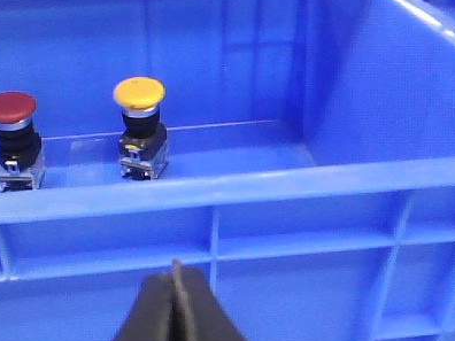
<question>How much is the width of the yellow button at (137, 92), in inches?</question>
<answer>I'd put it at 1.5in.</answer>
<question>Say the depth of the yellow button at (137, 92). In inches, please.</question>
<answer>About 16.6in from the camera.</answer>
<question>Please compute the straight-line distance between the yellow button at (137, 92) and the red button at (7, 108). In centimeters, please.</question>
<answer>9.6cm</answer>
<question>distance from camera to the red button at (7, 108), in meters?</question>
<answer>I'd estimate 0.415m.</answer>
